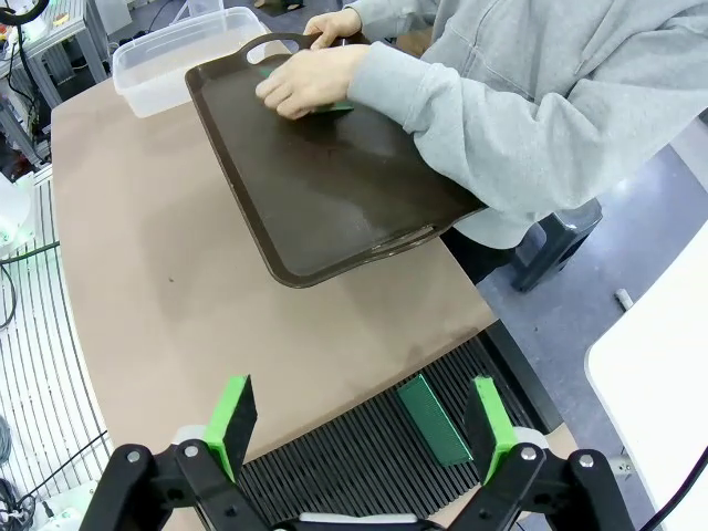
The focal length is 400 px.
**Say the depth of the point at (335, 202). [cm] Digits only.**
42.6

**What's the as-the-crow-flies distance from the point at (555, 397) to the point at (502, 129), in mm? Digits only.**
1368

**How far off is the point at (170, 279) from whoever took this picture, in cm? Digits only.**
56.9

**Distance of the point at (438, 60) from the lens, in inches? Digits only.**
20.4

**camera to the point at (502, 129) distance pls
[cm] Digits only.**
36.0

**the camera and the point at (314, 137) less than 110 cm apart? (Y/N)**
Y

